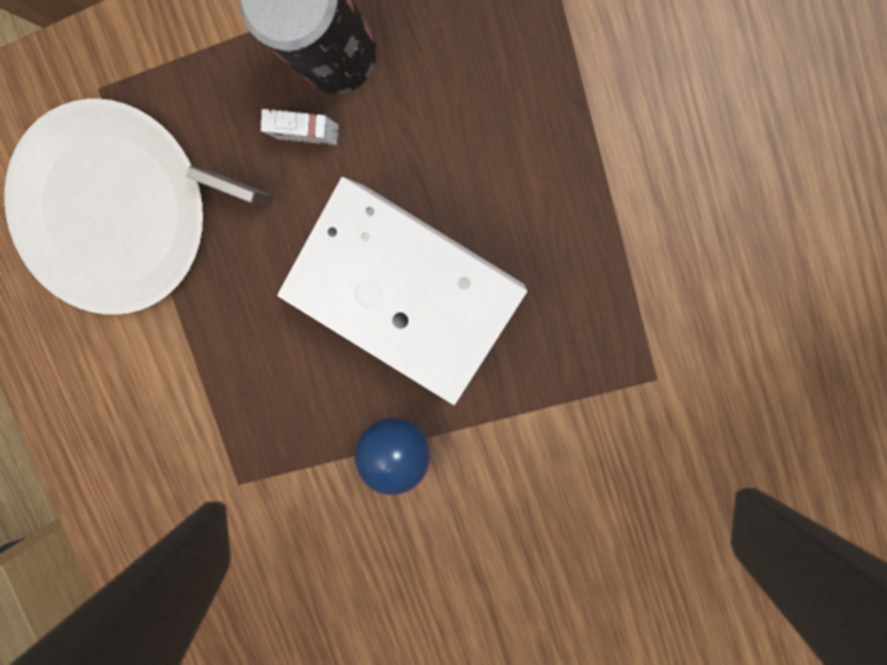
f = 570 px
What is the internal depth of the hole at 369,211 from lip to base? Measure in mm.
8 mm
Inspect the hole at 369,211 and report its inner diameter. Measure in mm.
8 mm
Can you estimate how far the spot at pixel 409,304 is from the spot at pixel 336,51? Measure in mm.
184 mm
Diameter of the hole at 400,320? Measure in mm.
14 mm
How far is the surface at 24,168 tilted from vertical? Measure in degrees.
66 deg
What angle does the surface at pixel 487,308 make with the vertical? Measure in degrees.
90 deg
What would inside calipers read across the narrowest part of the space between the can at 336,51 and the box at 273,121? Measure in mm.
24 mm
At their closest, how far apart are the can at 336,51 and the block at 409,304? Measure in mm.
76 mm
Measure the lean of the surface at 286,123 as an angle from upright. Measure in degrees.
90 deg
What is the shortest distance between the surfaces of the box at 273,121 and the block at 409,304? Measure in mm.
41 mm
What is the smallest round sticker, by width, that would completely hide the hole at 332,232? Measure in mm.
8 mm
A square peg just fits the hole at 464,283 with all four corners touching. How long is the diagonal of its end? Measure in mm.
10 mm
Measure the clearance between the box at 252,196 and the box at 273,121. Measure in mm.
47 mm
